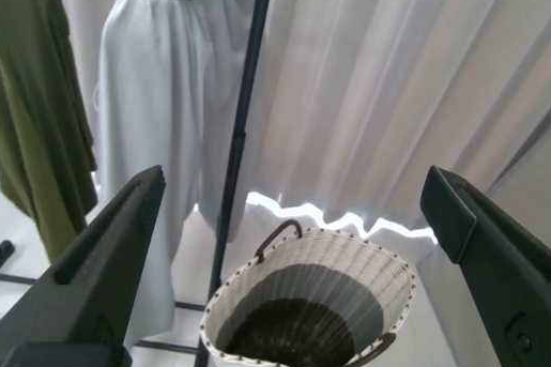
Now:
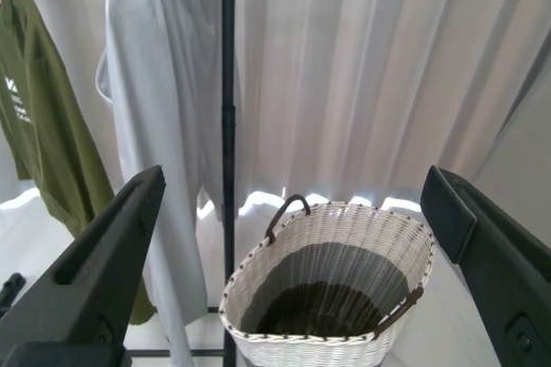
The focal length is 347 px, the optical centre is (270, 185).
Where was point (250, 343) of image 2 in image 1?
[225, 362]
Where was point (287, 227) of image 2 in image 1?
[277, 248]
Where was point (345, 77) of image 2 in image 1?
[358, 98]
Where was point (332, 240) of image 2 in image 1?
[318, 262]
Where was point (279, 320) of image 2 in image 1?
[256, 327]
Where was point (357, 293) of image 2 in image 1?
[334, 315]
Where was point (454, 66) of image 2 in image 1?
[467, 105]
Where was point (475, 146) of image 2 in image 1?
[473, 184]
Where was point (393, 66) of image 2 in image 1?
[408, 95]
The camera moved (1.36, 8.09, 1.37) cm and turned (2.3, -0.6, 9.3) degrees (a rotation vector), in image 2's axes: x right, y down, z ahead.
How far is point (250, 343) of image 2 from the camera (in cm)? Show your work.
Match in image 1: (225, 362)
Lens distortion: small
Corrected for the turn = (225, 362) rotated by (-2.3, 0.6, -9.3) degrees = (259, 385)
Shift in y = 385 - 343 = 42 px
Pixels from centre = 385 - 185 = 200 px
Depth = (focal length * move down - pixels from centre * move ahead) / shift = (347 * 8.09 - 200 * 1.37) / 42 = (2807.23 - 274) / 42 = 2533.23 / 42 = 60.3 cm
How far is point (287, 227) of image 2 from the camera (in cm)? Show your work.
Match in image 1: (277, 248)
Lens distortion: small
Corrected for the turn = (277, 248) rotated by (-2.3, 0.6, -9.3) degrees = (292, 260)
Shift in y = 260 - 227 = 33 px
Pixels from centre = 260 - 185 = 75 px
Depth = (focal length * move down - pixels from centre * move ahead) / shift = (347 * 8.09 - 75 * 1.37) / 33 = (2807.23 - 102.75) / 33 = 2704.48 / 33 = 82.0 cm
